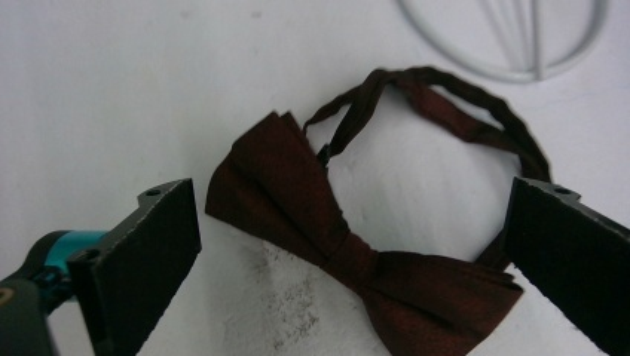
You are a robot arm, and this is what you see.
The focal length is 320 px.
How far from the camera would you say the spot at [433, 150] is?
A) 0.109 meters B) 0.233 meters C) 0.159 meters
C

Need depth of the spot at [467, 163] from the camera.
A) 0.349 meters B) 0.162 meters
B

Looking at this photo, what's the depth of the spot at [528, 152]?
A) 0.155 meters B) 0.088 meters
A

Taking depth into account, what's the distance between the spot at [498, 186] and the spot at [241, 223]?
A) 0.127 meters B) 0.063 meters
A

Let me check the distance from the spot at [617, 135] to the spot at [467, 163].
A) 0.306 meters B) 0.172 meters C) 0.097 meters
C

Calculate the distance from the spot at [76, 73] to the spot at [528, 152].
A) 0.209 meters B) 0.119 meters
A

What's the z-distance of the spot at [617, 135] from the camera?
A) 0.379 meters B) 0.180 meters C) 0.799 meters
B

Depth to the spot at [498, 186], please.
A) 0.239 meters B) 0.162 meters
B

